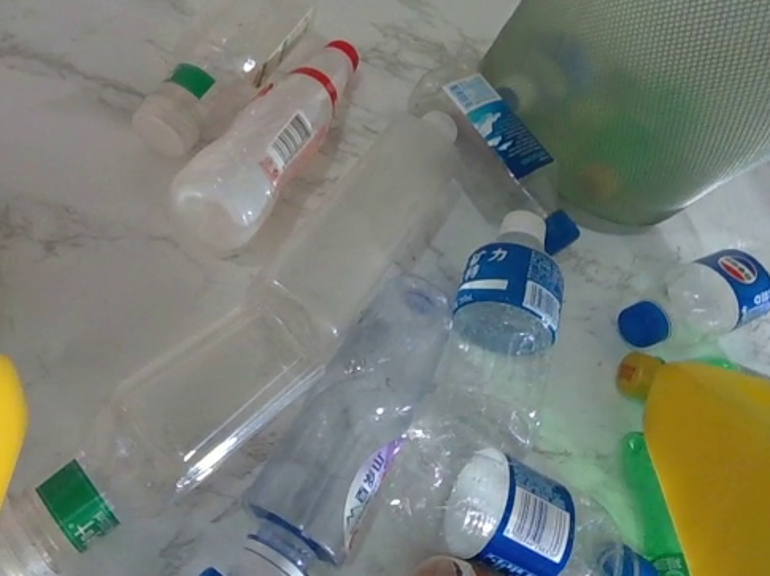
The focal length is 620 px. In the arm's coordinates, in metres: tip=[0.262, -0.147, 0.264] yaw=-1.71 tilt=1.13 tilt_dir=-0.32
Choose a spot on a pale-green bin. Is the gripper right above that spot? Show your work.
Pale-green bin: pixel (688, 27)
Where the gripper would land: (147, 534)
Gap right in the picture ≈ 0.240 m
Gap up in the picture ≈ 0.254 m
Picture right, in the arm's axes = (cos(yaw), sin(yaw)) = (cos(-1.71), sin(-1.71)) = (-0.139, -0.990)
Picture up, in the arm's axes = (-sin(yaw), cos(yaw)) = (0.990, -0.139)
Move = gap right × picture right + gap up × picture up = 0.240 × (-0.139, -0.990) + 0.254 × (0.990, -0.139) = (0.218, -0.273) m
Target = tip + move = (0.262, -0.147) + (0.218, -0.273) = (0.480, -0.420) m
Length of the move = √(0.218² + (-0.273)²) = 0.349 m
Lined up (within 0.02 m)? 0.349 ≥ 0.02, so no
